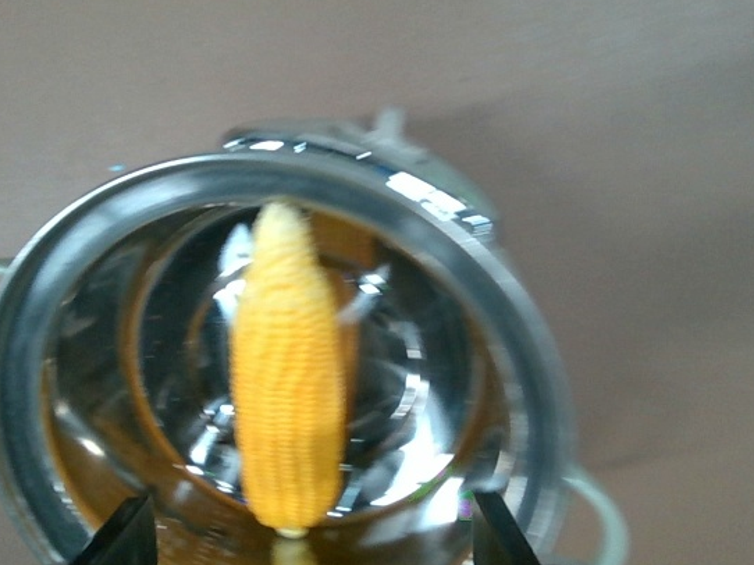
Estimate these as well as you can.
Query: The yellow tapered corn cob at pixel (x=287, y=395): how do the jaws need to move on all three axes to get there?
Result: left by 0.014 meters, up by 0.019 meters, forward by 0.049 meters
Query: Do we move right or left to line up with the round steel pot at pixel (x=516, y=348)?
Options: left | right
Result: right
Query: Is the gripper going to be short of the round steel pot at pixel (x=516, y=348) even after moving 0.04 meters in the direction it points?
Options: Yes | No
Result: No
